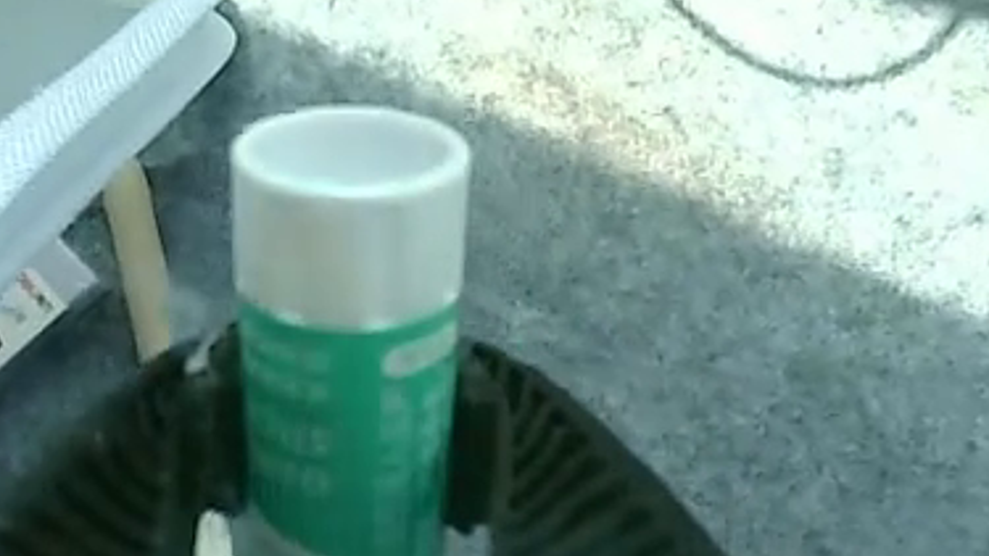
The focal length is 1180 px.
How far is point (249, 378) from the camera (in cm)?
11.2
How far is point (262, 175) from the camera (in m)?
0.105
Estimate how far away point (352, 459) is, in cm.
11.0
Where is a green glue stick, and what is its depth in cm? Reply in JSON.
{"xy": [346, 267], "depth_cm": 10.3}
